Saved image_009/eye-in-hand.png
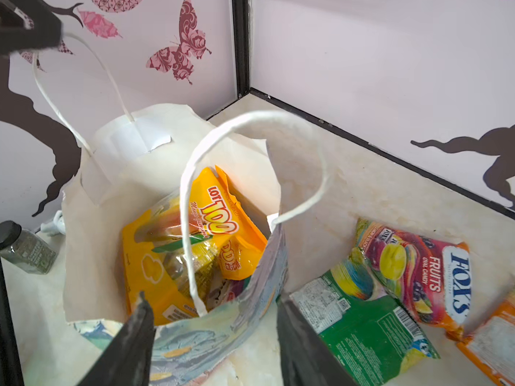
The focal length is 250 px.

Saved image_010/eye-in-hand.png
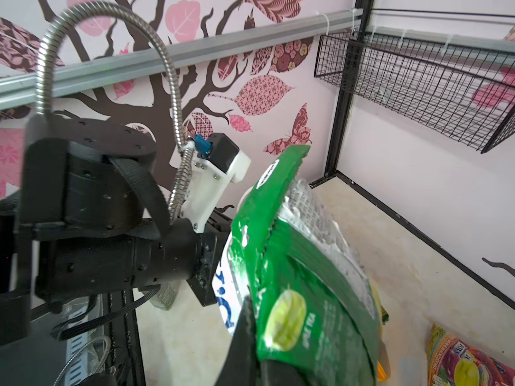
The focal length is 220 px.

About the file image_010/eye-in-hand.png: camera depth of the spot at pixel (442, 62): 0.431 meters
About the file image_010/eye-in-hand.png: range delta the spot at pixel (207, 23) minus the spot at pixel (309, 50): -0.136 meters
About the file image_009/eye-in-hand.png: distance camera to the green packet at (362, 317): 0.346 meters
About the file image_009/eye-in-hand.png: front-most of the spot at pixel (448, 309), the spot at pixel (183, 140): the spot at pixel (183, 140)
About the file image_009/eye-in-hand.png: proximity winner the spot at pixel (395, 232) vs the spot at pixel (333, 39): the spot at pixel (395, 232)
